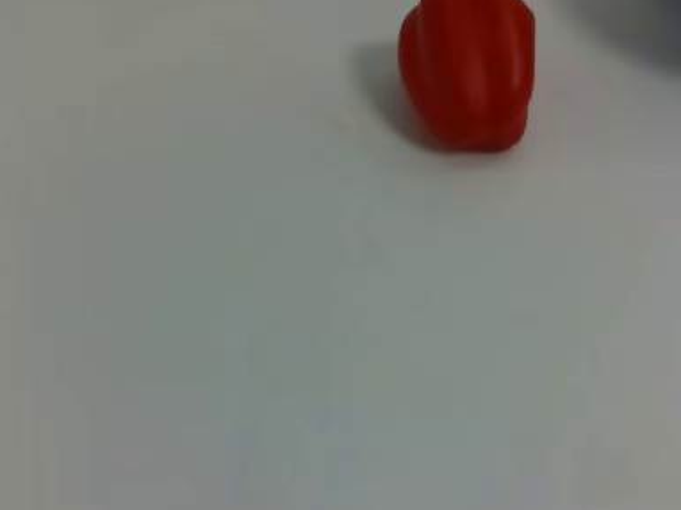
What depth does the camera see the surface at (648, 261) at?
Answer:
50.3 cm.
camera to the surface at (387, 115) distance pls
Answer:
57.5 cm.
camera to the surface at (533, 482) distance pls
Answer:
42.4 cm.
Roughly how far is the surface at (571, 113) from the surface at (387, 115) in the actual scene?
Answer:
9.6 cm.
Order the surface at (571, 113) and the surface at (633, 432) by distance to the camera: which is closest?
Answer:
The surface at (633, 432).
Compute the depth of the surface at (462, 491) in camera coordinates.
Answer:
42.1 cm.
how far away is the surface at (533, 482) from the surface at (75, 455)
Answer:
18.3 cm.
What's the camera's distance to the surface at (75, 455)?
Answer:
43.3 cm.
